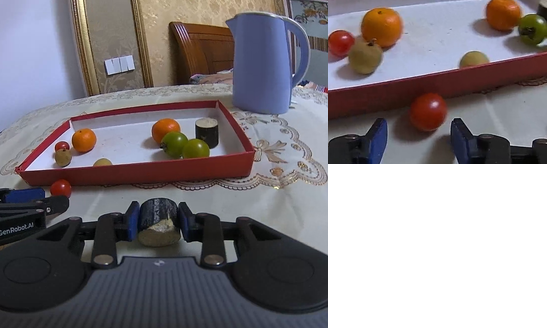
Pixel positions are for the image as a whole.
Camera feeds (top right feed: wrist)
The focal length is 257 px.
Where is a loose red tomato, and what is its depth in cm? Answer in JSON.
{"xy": [428, 112], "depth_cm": 16.2}
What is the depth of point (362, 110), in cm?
17.5
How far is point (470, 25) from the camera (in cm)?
29.7
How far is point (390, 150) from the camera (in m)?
0.159
